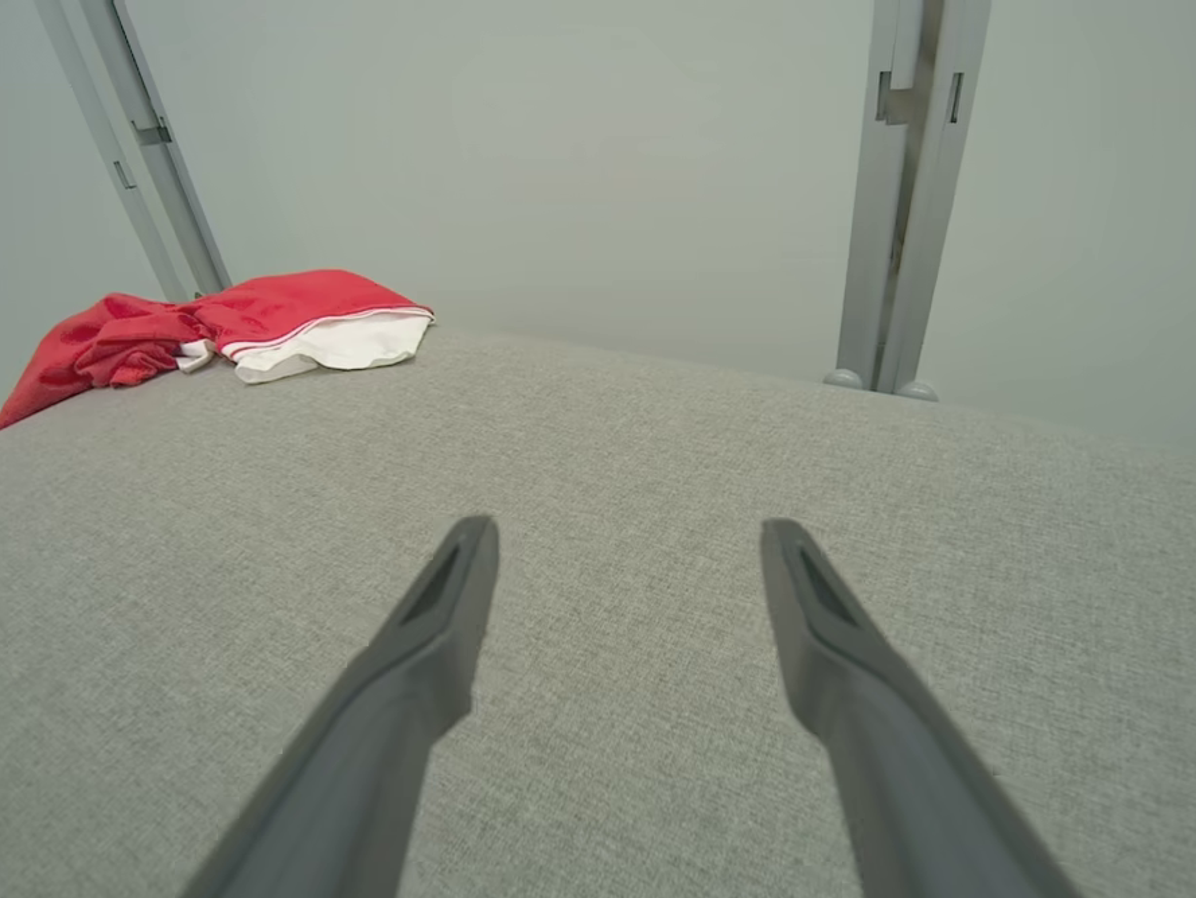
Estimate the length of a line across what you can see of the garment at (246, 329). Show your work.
True span ≈ 30.3 cm
Edges: (28, 367), (411, 301)
Apparent span = sqrt((411 - 28)^2 + (367 - 301)^2) = 389 px
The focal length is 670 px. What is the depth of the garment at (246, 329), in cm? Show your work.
Depth = focal length * true span / apparent span = 670 * 30.3 / 389 = 52.2 cm
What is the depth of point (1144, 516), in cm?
26.4
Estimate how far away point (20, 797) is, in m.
0.211
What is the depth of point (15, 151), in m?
0.775
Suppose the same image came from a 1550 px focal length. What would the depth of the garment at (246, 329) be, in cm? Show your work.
Depth = focal length * true span / apparent span = 1550 * 30.3 / 389 = 120.7 cm
